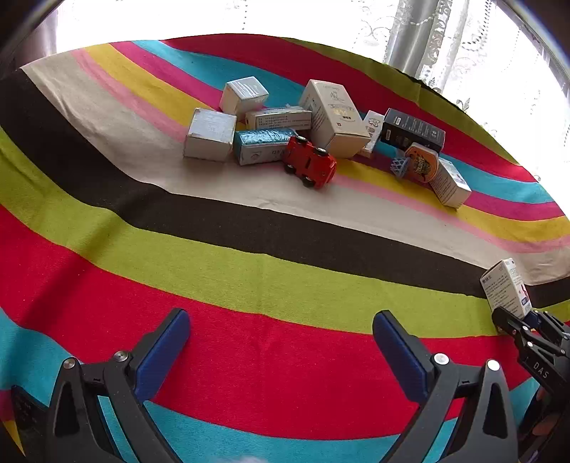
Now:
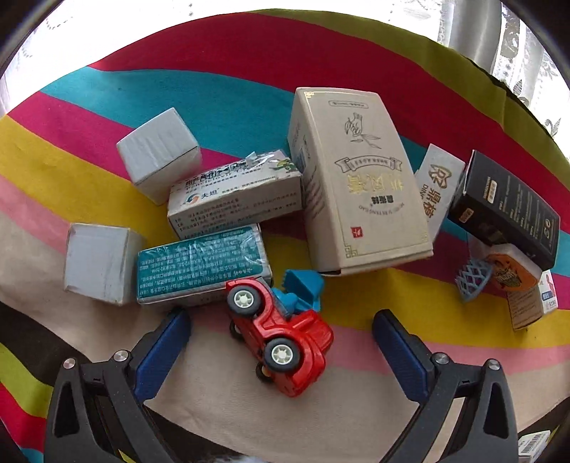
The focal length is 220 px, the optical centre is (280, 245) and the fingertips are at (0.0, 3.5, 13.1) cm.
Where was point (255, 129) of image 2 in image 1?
[281, 99]
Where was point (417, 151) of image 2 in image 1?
[363, 115]
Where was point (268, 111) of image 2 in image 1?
[287, 91]
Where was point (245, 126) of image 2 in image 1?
[276, 96]
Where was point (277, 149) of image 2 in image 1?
[297, 105]
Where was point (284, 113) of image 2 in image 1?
[295, 93]
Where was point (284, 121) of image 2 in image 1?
[295, 96]
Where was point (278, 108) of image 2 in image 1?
[292, 90]
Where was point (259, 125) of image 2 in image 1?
[283, 97]
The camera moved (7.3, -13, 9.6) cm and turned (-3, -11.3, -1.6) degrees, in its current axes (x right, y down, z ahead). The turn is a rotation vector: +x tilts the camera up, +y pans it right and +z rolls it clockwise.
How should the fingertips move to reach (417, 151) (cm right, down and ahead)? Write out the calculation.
Same point in image 1: (363, 115)
Lens distortion: too large to triangulate
Depth ≈ 13.6 cm
Right of the camera ≈ 10.7 cm
Down from the camera ≈ -7.3 cm
From the fingertips = (right, down, depth) - fingertips = (10.7, -7.3, 13.6) - (0.0, 3.5, 13.1) = (10.7, -10.8, 0.5) cm
Between the fingers? no
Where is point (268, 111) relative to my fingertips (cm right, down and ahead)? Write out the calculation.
Same point in image 1: (287, 91)
Lens distortion: too large to triangulate
Depth ≈ 13.6 cm
Right of the camera ≈ -0.9 cm
Down from the camera ≈ -9.6 cm
From the fingertips = (right, down, depth) - fingertips = (-0.9, -9.6, 13.6) - (0.0, 3.5, 13.1) = (-0.9, -13.1, 0.5) cm
Between the fingers? no
